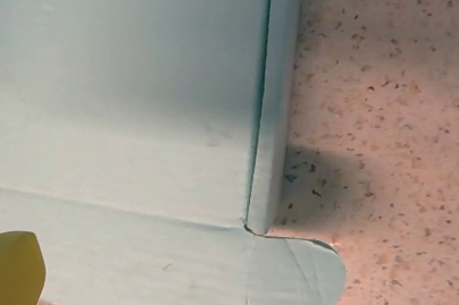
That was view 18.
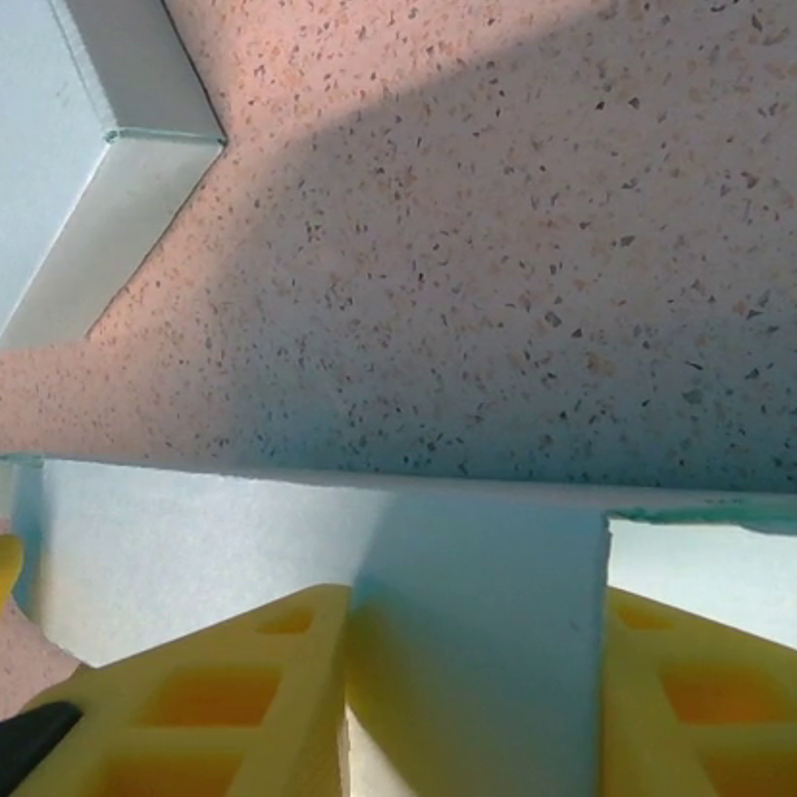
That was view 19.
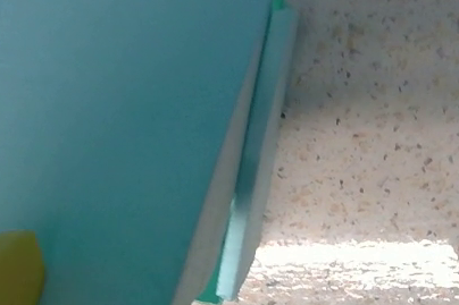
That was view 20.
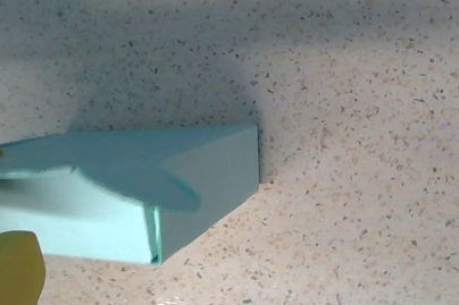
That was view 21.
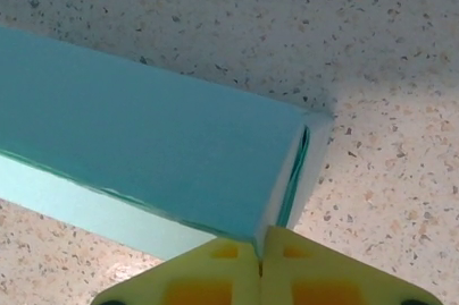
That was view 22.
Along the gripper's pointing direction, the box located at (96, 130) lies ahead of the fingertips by 0.8 centimeters.
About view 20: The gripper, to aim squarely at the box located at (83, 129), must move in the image up.
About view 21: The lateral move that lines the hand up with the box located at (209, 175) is 2.3 centimeters left.
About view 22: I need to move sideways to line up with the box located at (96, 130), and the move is 3.4 centimeters left.
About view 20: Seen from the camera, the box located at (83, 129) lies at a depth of 11.6 centimeters.
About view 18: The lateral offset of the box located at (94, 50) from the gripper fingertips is 6.0 centimeters left.
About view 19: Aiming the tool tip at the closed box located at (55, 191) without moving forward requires 14.0 centimeters left and 0.4 centimeters up.
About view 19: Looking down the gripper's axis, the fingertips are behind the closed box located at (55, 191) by 18.8 centimeters.
